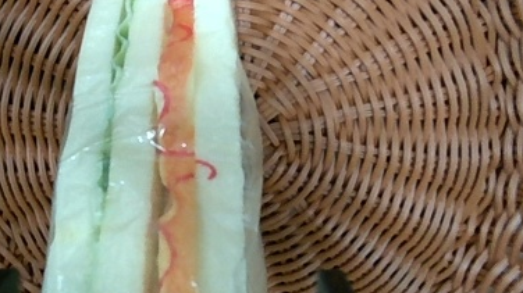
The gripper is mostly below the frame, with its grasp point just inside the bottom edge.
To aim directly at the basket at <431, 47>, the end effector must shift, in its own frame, up.
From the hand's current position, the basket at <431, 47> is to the right.
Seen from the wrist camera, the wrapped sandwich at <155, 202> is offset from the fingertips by 0.1 in left.
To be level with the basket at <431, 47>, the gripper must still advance 2.1 in.
